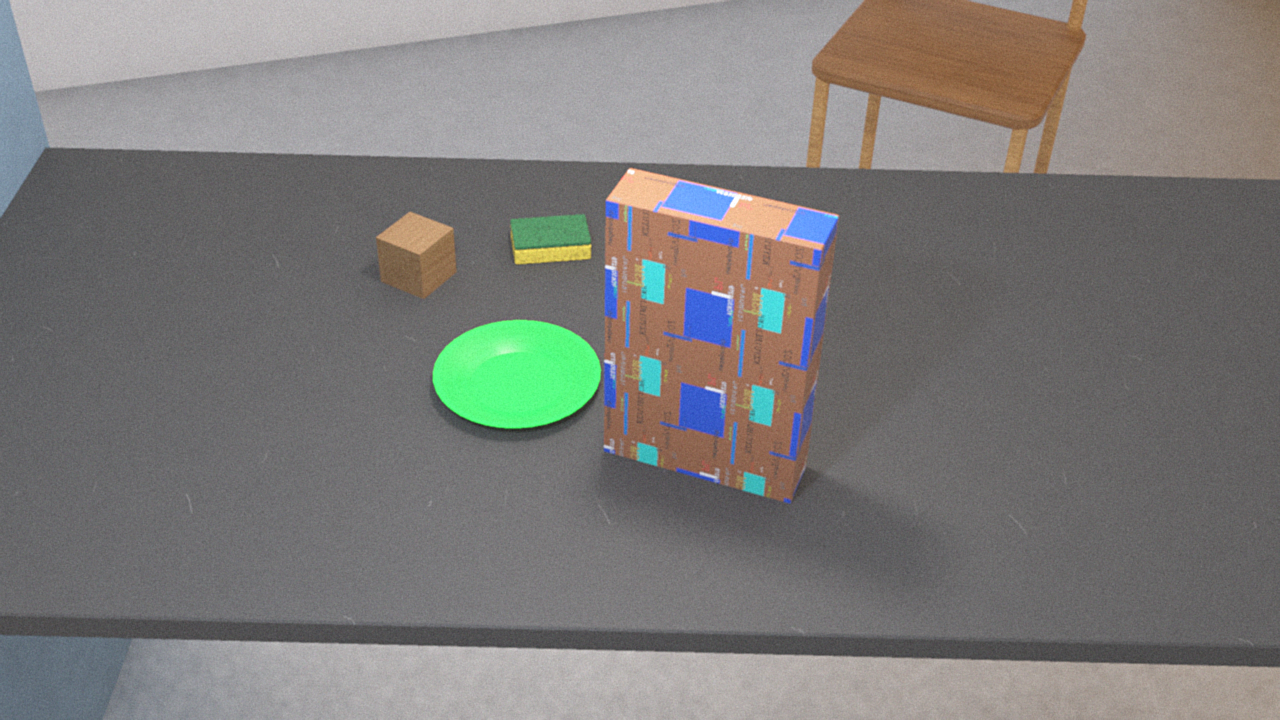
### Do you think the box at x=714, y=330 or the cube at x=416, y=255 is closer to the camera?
the box

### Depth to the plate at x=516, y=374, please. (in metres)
around 1.50 m

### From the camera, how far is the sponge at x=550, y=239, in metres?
around 1.65 m

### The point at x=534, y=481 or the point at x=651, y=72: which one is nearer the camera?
the point at x=534, y=481

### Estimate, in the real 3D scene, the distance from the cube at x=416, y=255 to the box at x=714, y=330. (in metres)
around 0.44 m

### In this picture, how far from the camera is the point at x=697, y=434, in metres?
around 1.36 m

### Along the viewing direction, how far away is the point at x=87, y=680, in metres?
around 2.02 m

